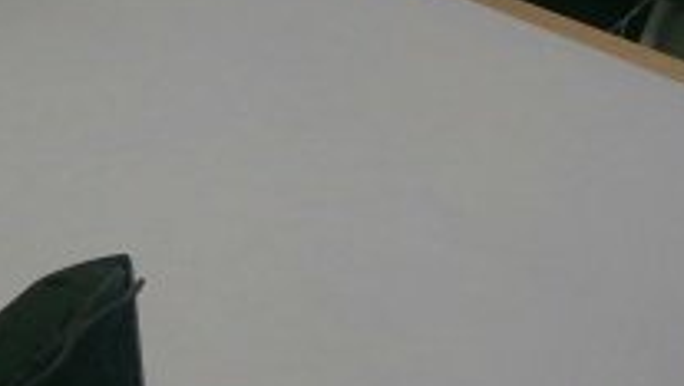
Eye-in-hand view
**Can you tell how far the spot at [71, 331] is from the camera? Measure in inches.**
Approx. 3.0 inches

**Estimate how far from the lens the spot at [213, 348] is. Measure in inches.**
Approx. 7.8 inches

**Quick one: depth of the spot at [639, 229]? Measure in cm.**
Approx. 27.8 centimeters

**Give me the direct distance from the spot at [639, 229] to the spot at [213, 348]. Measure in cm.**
Approx. 17.5 centimeters

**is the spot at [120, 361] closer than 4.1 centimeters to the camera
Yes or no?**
No

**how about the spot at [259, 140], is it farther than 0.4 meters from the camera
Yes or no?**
No

